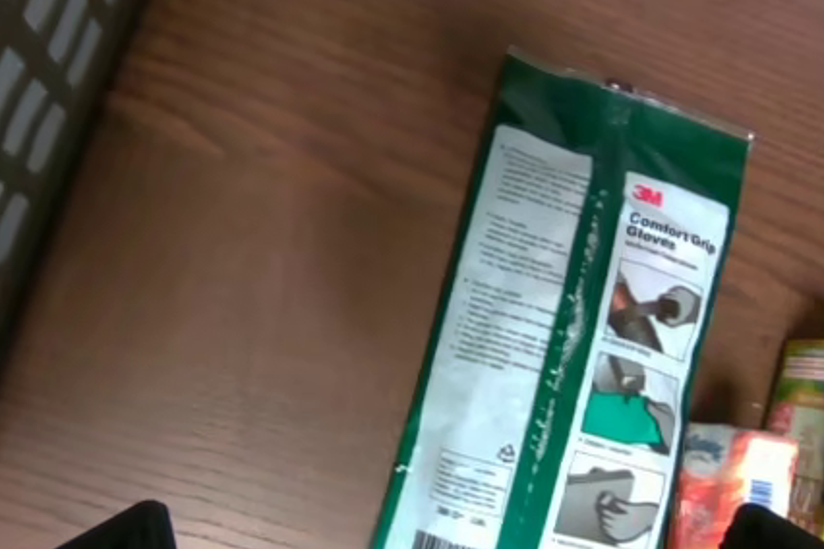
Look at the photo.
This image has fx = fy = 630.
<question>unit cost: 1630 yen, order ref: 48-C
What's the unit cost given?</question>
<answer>1630 yen</answer>
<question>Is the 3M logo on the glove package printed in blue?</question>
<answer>No, the 3M logo is red.</answer>
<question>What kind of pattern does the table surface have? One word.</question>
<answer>woodgrain</answer>
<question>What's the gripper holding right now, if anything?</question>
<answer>nothing, it's empty</answer>
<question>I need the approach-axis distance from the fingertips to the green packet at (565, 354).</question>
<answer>About 7.4 inches</answer>
